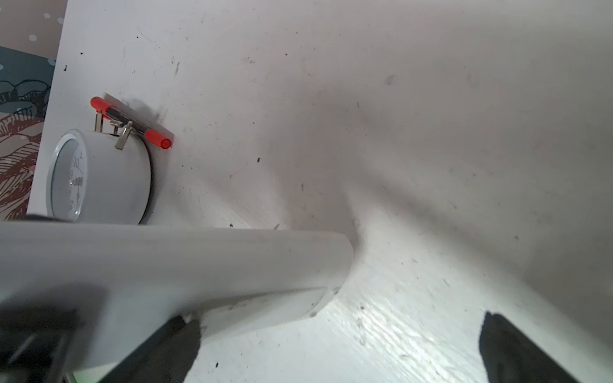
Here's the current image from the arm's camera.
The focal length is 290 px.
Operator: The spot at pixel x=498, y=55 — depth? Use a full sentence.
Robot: The depth of the spot at pixel x=498, y=55 is 0.110 m.
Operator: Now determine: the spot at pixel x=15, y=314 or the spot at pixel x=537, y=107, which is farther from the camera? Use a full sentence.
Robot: Given the spot at pixel x=15, y=314 and the spot at pixel x=537, y=107, the farther one from the lens is the spot at pixel x=537, y=107.
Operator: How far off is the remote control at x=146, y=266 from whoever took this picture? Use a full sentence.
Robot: The camera is separated from the remote control at x=146, y=266 by 0.087 m.
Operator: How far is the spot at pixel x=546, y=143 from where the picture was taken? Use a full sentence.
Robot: The spot at pixel x=546, y=143 lies at roughly 0.103 m from the camera.
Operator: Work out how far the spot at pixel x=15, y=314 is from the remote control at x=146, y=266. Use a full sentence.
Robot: A straight line from the spot at pixel x=15, y=314 to the remote control at x=146, y=266 would be 0.024 m long.
